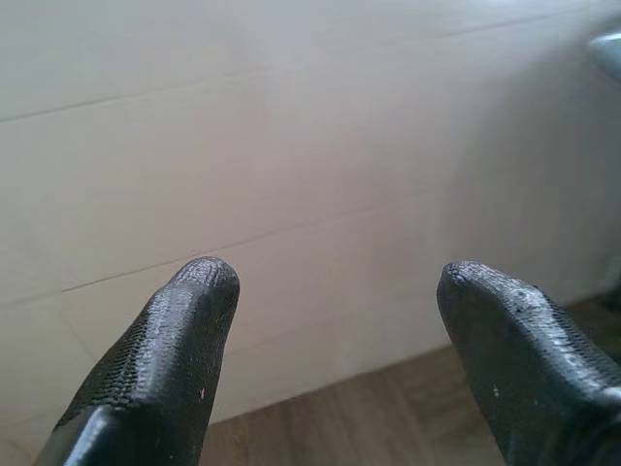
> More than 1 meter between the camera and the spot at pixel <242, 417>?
no
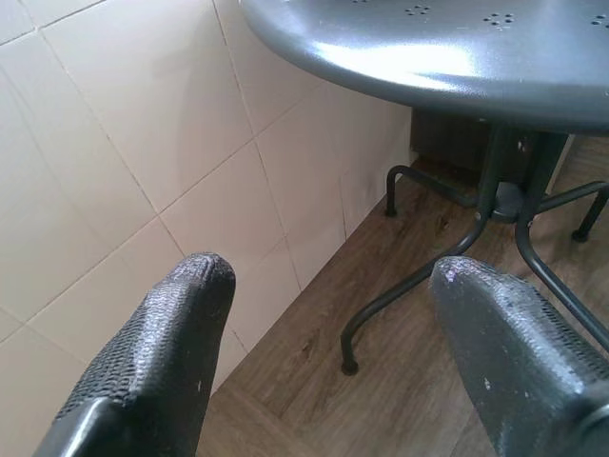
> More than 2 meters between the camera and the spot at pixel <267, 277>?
no
